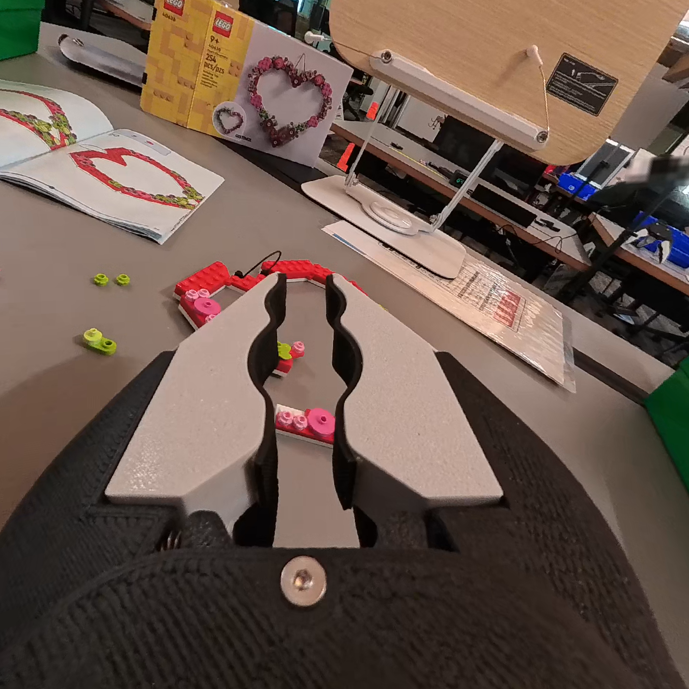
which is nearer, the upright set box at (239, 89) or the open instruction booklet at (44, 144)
the open instruction booklet
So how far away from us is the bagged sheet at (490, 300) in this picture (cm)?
47.2 cm
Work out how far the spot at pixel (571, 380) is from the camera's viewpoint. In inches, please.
16.1 in
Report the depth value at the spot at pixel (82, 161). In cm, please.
28.7 cm
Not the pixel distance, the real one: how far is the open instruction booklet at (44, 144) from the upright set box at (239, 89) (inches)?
10.3 in
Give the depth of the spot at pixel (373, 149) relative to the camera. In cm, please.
158.4 cm
